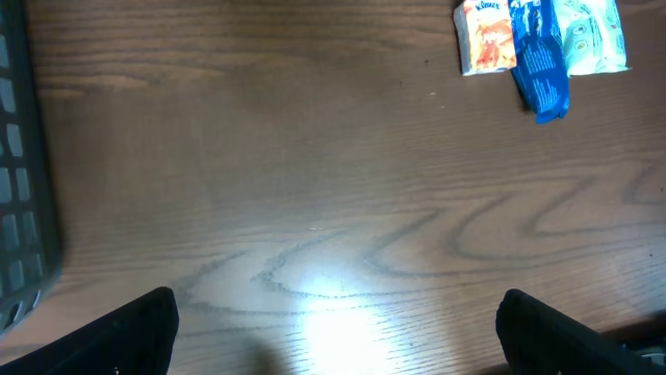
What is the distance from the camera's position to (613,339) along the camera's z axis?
1.392 feet

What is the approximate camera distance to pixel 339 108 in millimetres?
360

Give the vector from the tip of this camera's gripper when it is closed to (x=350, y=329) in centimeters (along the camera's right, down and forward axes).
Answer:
(1.8, 12.2, 27.6)

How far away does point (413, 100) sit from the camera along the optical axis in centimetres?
37.3

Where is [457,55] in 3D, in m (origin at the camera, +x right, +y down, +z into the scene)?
(0.138, -0.150, 0.379)

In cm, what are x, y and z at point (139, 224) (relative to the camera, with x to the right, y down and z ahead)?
(-19.4, 3.6, 33.4)

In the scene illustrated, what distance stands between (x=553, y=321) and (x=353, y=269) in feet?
1.00

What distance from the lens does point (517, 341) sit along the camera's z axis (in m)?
0.09

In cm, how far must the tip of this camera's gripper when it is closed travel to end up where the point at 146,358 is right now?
4.8

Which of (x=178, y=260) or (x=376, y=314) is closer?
(x=178, y=260)

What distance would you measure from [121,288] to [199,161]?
5.78 inches

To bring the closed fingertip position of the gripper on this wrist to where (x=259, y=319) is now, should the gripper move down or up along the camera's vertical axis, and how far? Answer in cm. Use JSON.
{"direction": "down", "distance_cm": 10.4}

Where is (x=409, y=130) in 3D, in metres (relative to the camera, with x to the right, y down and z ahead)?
(0.082, -0.064, 0.373)

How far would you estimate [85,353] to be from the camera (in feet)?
0.20

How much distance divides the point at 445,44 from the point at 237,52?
0.744 ft

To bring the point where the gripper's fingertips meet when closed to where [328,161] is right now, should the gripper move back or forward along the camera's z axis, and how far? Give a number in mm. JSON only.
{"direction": "forward", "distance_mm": 265}

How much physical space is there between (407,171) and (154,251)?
27.6 cm

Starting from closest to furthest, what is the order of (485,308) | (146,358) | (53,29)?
(146,358), (53,29), (485,308)

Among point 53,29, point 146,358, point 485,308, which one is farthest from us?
point 485,308

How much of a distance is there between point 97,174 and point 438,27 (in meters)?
0.39

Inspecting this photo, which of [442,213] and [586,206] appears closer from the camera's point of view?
[442,213]

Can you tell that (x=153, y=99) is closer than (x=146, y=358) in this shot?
No

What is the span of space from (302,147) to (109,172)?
0.623 ft

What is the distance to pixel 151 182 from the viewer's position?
13.14 inches

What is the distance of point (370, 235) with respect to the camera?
1.217 feet

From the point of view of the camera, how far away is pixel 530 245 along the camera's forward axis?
0.40 meters

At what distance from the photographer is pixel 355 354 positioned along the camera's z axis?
0.37 m
